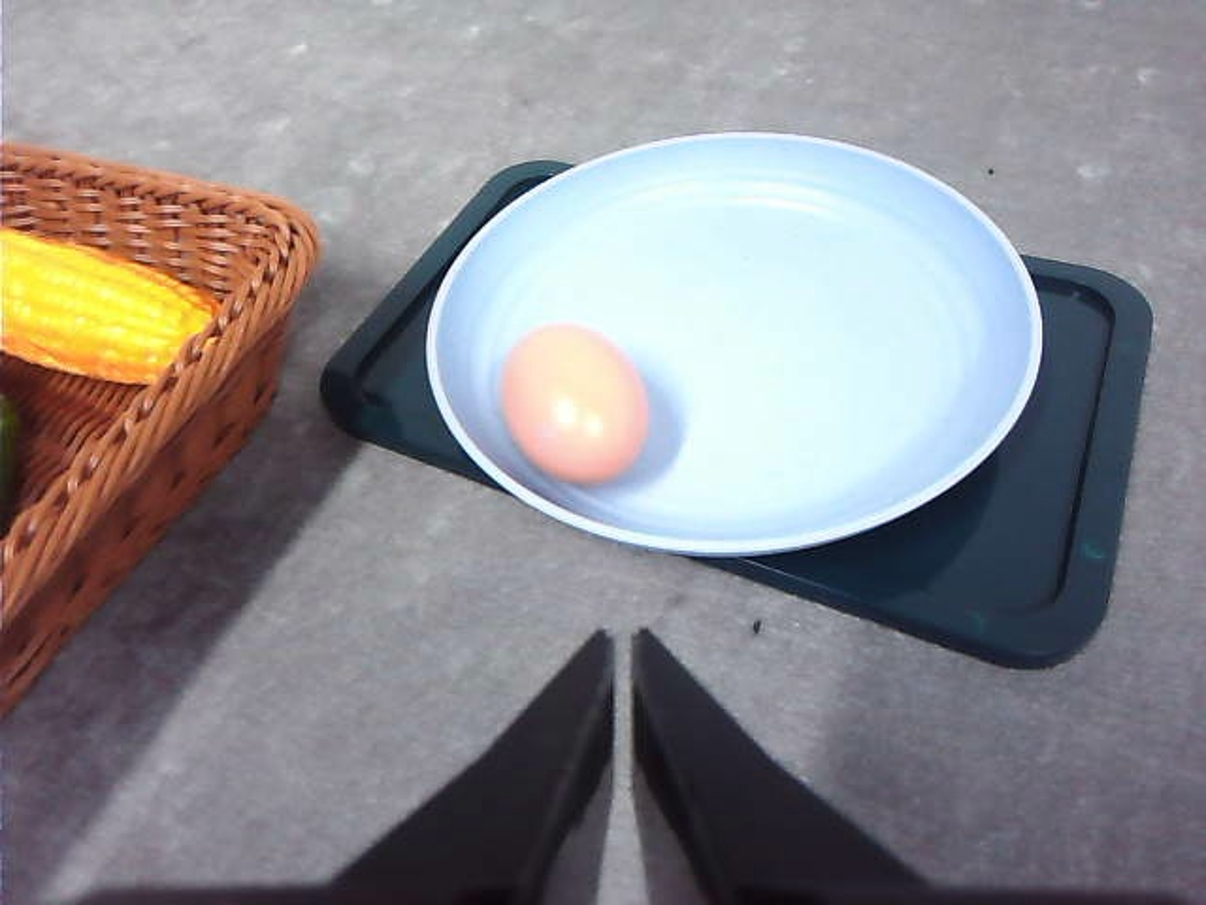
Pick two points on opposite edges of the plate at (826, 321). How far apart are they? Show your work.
True size ≈ 19.1 cm
Edges: (426, 345), (1041, 345)
Size in the image = 1041 − 426 = 615 px
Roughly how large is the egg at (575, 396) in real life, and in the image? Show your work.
True size ≈ 4.9 cm
Edges: (575, 325), (575, 481)
Size in the image = 481 − 325 = 156 px
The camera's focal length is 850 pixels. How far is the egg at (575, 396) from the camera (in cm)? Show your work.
Depth = focal length × true size ÷ size in the image = 850 × 4.9 ÷ 156 = 26.7 cm
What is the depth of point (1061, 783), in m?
0.213
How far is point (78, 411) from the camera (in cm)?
30.5
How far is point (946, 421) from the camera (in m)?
0.265
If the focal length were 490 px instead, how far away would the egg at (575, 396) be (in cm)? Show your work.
Depth = focal length × true size ÷ size in the image = 490 × 4.9 ÷ 156 = 15.4 cm
